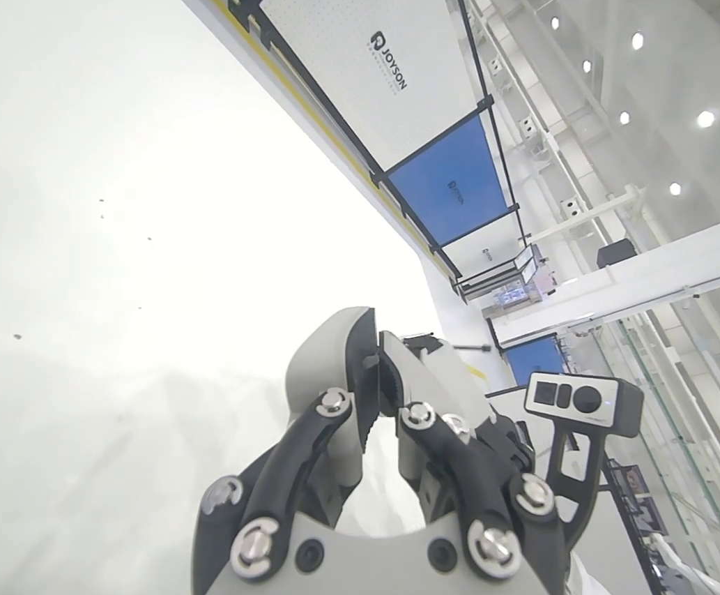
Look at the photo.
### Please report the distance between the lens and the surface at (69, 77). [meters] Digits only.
0.221

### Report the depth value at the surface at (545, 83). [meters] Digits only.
5.552

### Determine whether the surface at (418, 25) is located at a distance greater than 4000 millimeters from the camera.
No

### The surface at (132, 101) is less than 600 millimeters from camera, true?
Yes

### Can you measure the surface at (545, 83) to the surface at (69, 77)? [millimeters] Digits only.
7196

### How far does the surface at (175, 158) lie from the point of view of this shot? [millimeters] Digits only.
266

